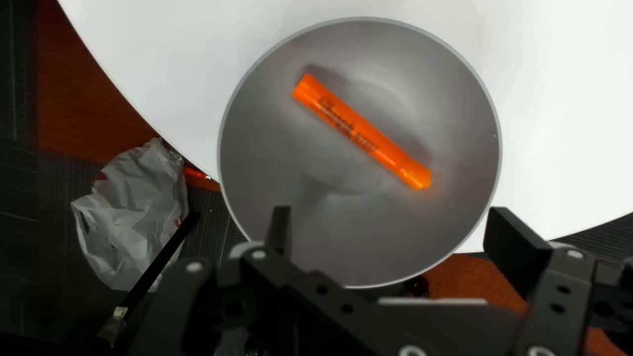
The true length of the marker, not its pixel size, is 12.4 cm.
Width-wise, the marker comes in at 1.9 cm.
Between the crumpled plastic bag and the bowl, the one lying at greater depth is the crumpled plastic bag.
